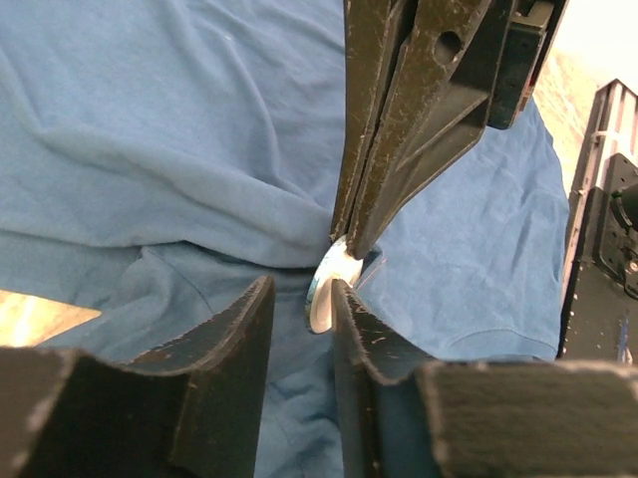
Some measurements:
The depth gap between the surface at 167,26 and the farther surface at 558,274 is 2.2in.
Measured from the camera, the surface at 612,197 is 17.7in away.
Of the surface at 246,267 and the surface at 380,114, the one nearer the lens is the surface at 380,114.
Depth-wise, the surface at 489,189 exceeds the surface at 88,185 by 5.6in.
